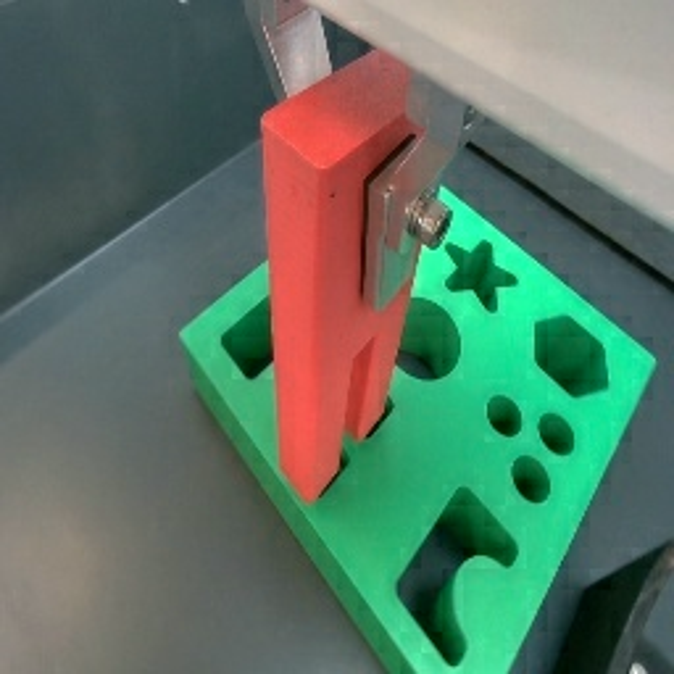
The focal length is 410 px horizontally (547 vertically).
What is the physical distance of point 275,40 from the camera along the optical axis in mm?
117

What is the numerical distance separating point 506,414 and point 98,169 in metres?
0.343

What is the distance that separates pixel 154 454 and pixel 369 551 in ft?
0.512

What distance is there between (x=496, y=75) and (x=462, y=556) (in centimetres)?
23.9

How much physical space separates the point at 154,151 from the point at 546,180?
386 mm

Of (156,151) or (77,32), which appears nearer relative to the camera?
(77,32)

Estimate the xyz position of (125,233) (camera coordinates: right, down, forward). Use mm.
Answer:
(-186, -71, 371)

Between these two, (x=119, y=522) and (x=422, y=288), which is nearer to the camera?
(x=119, y=522)

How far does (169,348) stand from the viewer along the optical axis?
31.6cm

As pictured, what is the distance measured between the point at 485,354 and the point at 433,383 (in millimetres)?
42

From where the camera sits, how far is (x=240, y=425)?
239 millimetres

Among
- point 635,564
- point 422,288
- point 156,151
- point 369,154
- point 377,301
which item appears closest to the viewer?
point 369,154

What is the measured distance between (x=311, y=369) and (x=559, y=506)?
0.541ft

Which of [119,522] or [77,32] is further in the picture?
[77,32]

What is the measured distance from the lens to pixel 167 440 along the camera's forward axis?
0.922 feet

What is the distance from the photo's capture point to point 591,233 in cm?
40.9

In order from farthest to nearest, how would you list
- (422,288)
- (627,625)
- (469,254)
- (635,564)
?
(469,254), (422,288), (635,564), (627,625)

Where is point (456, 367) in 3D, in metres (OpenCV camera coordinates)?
(0.082, 0.015, 0.264)

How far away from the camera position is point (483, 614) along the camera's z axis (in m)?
0.198

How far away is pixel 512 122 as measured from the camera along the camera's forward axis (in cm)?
7.0

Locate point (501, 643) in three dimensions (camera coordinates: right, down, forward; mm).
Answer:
(81, 109, 192)

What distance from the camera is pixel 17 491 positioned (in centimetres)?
26.0

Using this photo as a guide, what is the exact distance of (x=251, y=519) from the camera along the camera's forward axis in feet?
0.852
